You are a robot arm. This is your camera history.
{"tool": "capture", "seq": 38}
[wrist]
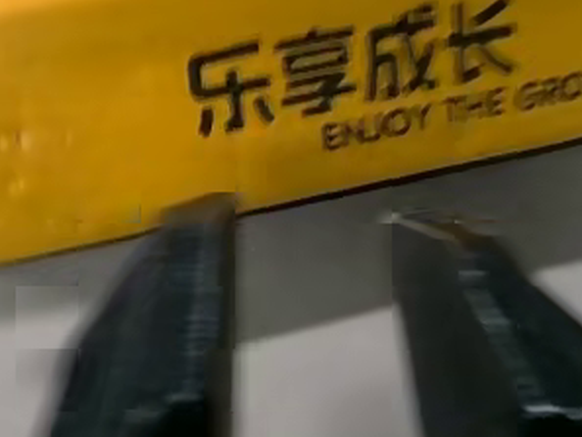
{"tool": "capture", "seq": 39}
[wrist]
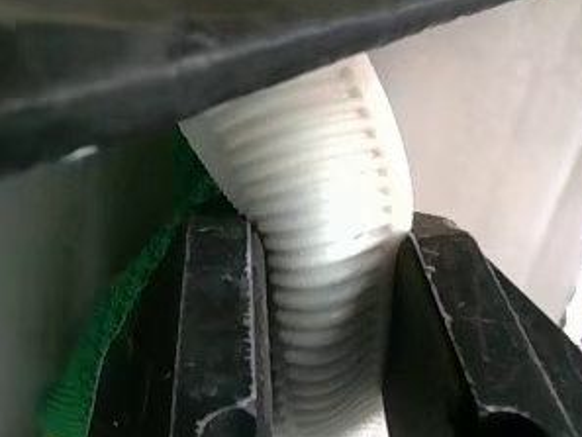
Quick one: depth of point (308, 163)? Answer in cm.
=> 8.0 centimeters
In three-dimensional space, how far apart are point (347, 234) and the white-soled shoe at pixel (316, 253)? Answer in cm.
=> 0.4 centimeters
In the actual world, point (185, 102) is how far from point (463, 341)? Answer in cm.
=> 3.3 centimeters
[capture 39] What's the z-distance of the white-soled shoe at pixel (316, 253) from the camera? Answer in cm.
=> 8.1 centimeters
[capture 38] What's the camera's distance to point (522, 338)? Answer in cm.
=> 7.5 centimeters
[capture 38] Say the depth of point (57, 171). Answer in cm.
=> 12.2 centimeters
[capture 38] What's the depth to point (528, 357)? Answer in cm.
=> 7.3 centimeters
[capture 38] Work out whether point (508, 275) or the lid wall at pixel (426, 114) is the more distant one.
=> The lid wall at pixel (426, 114)
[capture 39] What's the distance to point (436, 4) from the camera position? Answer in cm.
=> 6.9 centimeters
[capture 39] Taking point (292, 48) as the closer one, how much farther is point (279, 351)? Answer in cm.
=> 2.2 centimeters
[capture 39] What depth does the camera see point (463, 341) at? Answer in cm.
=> 7.0 centimeters
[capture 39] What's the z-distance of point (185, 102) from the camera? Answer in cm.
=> 6.0 centimeters
